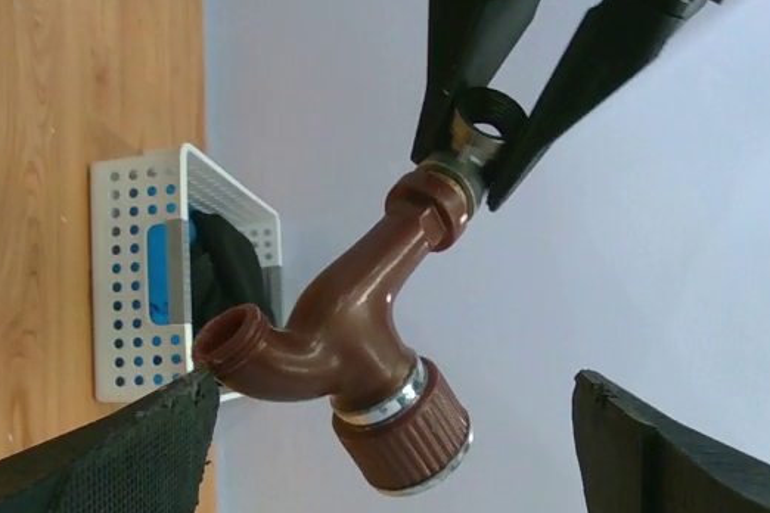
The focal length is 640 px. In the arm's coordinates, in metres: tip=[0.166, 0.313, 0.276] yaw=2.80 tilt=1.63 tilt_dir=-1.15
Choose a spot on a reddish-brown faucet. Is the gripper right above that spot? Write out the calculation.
Reddish-brown faucet: pixel (337, 354)
Going straight down, the gripper lands: left of the picture
Gap right in the picture ≈ -0.004 m
Gap up in the picture ≈ 0.020 m
Picture right, in the arm's axes = (cos(yaw), sin(yaw)) = (cos(2.80), sin(2.80)) = (-0.942, 0.335)
Picture up, in the arm's axes = (-sin(yaw), cos(yaw)) = (-0.335, -0.942)
Move = gap right * picture right + gap up * picture up = -0.004 * (-0.942, 0.335) + 0.020 * (-0.335, -0.942) = (-0.003, -0.020) m
Goal = tip + move = (0.166, 0.313) + (-0.003, -0.020) = (0.163, 0.293) m
Distance to move = sqrt((-0.003)^2 + (-0.020)^2) = 0.02022 m
Lined up (within 0.02 m)? 0.02022 >= 0.02, so no
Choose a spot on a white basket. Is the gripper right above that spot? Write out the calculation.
White basket: pixel (162, 183)
Going straight down, the gripper lands: left of the picture
Gap right in the picture ≈ -0.092 m (measured in the arm's xy plane; from this camera angle, the point appears right of the landing spot)
Gap up in the picture ≈ 0.352 m
Picture right, in the arm's axes = (cos(yaw), sin(yaw)) = (cos(2.80), sin(2.80)) = (-0.942, 0.335)
Picture up, in the arm's axes = (-sin(yaw), cos(yaw)) = (-0.335, -0.942)
Move = gap right * picture right + gap up * picture up = -0.092 * (-0.942, 0.335) + 0.352 * (-0.335, -0.942) = (-0.031, -0.362) m
Goal = tip + move = (0.166, 0.313) + (-0.031, -0.362) = (0.135, -0.049) m
Distance to move = sqrt((-0.031)^2 + (-0.362)^2) = 0.363 m
Lined up (within 0.02 m)? 0.363 >= 0.02, so no
